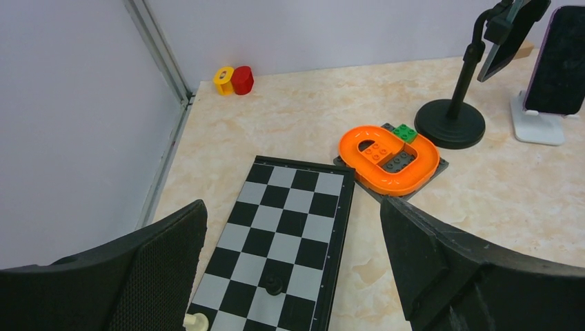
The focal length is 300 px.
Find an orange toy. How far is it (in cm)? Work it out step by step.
Location: (397, 184)
Endpoints: (339, 152), (435, 170)
Span in the image = √((435 − 339)² + (170 − 152)²) = 98 px
True span ≈ 14.3 cm
Depth = focal length × true span ÷ span in the image = 300 × 14.3 ÷ 98 = 43.8 cm
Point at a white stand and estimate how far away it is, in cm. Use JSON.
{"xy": [537, 125], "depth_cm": 48.5}
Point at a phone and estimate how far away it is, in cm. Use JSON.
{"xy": [555, 93], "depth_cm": 43.7}
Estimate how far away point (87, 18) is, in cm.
45.0
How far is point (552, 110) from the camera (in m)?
0.444
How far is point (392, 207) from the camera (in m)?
0.134
